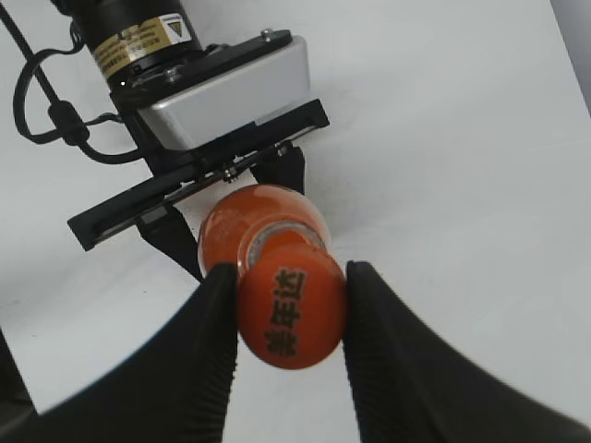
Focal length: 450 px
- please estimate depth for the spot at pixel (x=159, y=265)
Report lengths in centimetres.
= 36.1
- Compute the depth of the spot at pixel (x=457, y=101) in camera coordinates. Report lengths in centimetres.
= 41.9
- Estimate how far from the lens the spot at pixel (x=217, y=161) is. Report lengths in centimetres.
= 23.3
